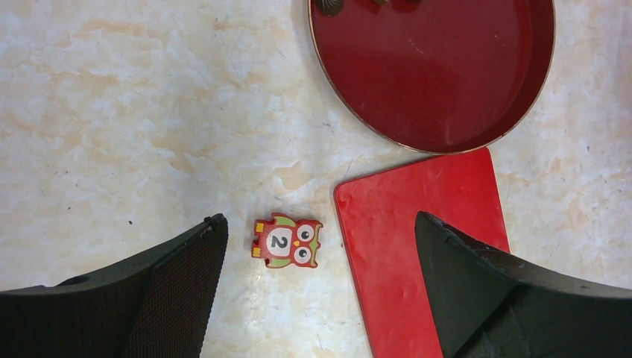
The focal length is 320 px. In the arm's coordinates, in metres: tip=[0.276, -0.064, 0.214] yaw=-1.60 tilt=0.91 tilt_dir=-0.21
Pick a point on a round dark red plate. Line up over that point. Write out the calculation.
Round dark red plate: at (435, 63)
Spot straight below the gripper: (279, 201)
Offset right in the image ≈ 0.179 m
Offset up in the image ≈ 0.161 m
Image right, in the arm's axes = (cos(yaw), sin(yaw)) = (cos(-1.60), sin(-1.60)) = (-0.029, -1.000)
Image up, in the arm's axes = (-sin(yaw), cos(yaw)) = (1.000, -0.029)
Move = offset right × image right + offset up × image up = 0.179 × (-0.029, -1.000) + 0.161 × (1.000, -0.029) = (0.156, -0.184) m
Goal = tip + move = (0.276, -0.064) + (0.156, -0.184) = (0.432, -0.248) m
Length of the move = √(0.156² + (-0.184)²) = 0.241 m
Lined up before moving (within 0.02 m)? 0.241 ≥ 0.02, so no
